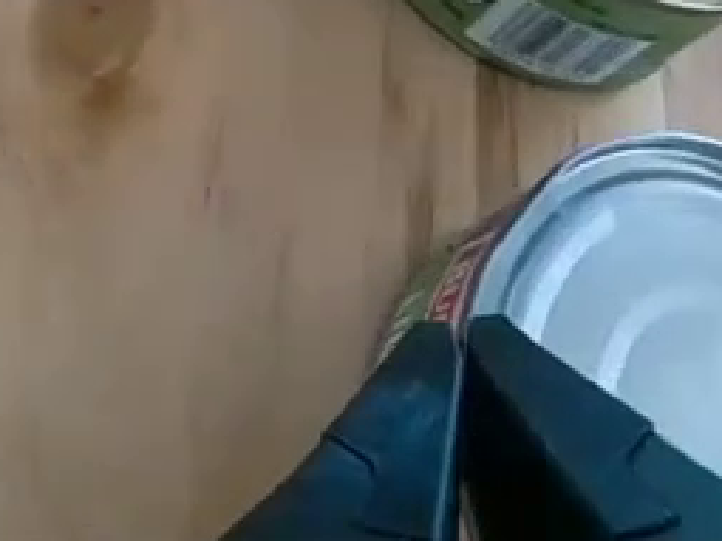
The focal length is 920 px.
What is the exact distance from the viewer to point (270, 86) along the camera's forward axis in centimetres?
14.6

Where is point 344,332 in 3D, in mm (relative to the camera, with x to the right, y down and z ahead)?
(-2, 9, 141)

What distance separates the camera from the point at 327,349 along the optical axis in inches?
5.48

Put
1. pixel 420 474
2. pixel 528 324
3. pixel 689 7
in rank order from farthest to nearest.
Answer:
pixel 689 7 > pixel 528 324 > pixel 420 474

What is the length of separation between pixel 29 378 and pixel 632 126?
0.118 meters

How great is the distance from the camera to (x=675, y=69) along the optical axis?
0.185 metres

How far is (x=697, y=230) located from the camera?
137mm

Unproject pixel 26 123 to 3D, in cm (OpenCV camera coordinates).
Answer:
(-4.7, -2.1, 12.9)

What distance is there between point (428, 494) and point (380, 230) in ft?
0.275

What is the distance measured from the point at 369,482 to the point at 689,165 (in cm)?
9.0

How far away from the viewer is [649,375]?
0.429 ft

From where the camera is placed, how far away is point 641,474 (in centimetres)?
6.9

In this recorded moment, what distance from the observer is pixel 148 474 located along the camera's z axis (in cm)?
12.5

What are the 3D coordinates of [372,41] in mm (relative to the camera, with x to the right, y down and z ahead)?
(2, -40, 157)

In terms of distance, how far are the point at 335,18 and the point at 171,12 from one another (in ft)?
0.093

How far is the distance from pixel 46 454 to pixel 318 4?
0.083 m

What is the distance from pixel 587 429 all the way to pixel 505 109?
0.097 m

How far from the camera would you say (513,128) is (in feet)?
0.540

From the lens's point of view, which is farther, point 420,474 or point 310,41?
point 310,41

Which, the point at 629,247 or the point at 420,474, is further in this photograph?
the point at 629,247

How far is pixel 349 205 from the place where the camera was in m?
0.147

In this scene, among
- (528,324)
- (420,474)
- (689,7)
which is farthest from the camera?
(689,7)

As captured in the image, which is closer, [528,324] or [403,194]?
[528,324]
